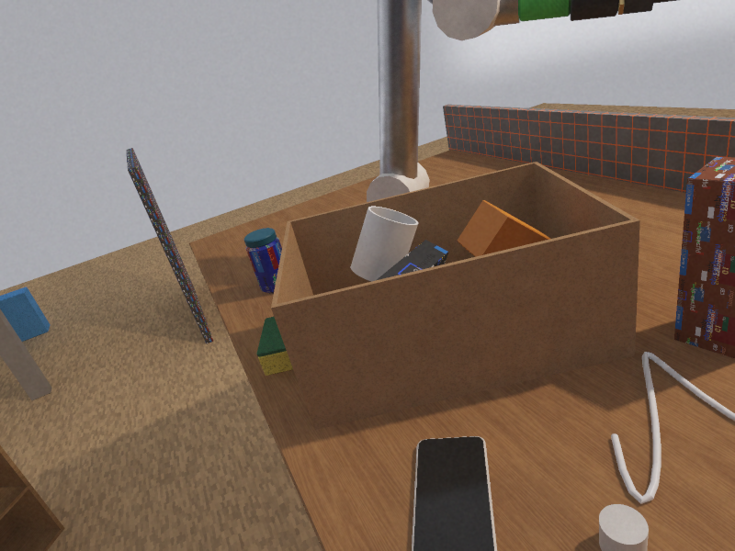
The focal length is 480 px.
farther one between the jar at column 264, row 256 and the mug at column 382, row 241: The jar.
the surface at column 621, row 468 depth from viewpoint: 43.0 centimetres.
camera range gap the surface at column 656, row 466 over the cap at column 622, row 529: 6.2 centimetres.
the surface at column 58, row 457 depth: 211.7 centimetres.
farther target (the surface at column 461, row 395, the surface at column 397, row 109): The surface at column 397, row 109.
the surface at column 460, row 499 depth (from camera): 43.6 centimetres.
